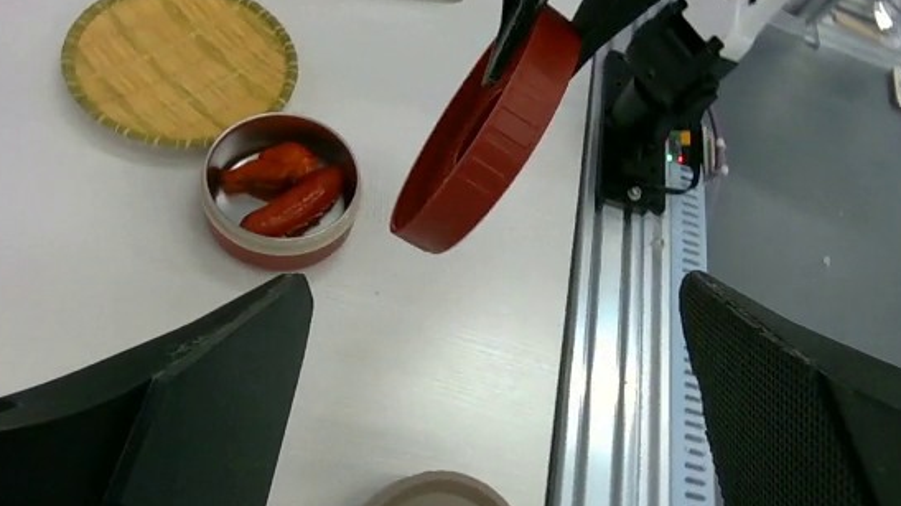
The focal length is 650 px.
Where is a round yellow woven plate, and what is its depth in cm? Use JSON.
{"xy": [170, 61], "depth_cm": 53.9}
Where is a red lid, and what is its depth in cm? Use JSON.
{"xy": [488, 131], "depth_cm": 22.2}
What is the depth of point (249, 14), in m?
0.577
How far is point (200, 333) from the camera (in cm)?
10.6
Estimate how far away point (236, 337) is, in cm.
10.9
